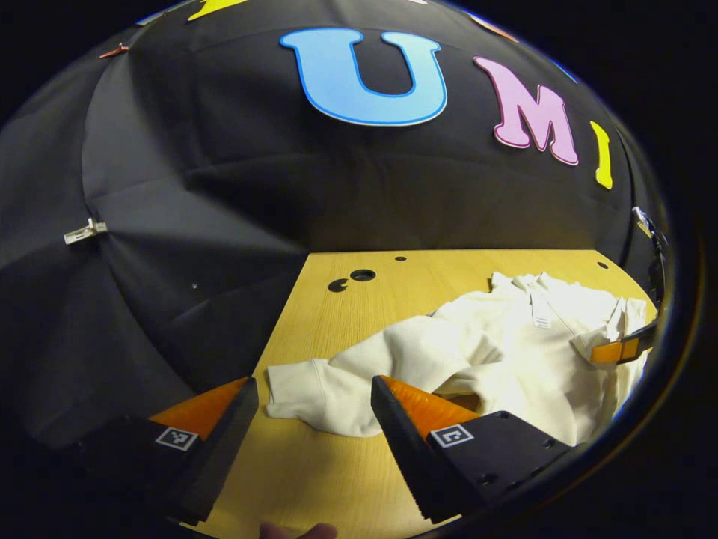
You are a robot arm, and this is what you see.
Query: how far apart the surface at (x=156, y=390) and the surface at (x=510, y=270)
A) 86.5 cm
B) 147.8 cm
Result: A)
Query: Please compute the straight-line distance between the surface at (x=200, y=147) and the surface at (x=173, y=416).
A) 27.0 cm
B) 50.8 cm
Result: B)
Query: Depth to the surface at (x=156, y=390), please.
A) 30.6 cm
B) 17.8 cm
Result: A)
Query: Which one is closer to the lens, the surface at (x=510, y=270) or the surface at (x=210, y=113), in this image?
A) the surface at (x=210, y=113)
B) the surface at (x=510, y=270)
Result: A)
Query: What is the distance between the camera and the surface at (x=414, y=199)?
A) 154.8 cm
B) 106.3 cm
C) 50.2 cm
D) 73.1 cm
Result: C)
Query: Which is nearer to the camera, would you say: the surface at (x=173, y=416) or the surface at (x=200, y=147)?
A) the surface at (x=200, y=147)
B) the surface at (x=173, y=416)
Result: B)
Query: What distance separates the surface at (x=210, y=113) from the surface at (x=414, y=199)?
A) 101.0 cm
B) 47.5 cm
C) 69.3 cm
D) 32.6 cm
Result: B)
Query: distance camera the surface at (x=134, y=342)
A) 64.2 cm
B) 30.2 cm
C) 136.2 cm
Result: B)
